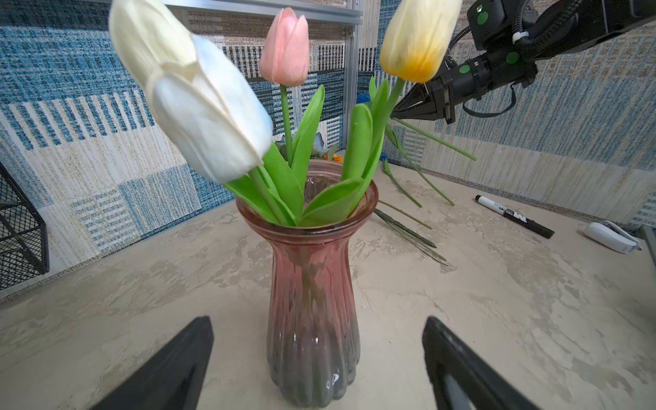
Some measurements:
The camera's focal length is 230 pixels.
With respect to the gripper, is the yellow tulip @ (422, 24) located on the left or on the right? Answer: Right
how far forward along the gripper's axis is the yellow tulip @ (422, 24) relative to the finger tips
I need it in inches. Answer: Approximately 2.8 inches
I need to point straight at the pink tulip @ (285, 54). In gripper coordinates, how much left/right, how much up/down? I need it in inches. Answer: Left: 0.8 inches; up: 3.9 inches
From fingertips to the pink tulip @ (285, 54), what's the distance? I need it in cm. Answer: Approximately 15.4 centimeters
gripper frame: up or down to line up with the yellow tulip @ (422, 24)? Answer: Up
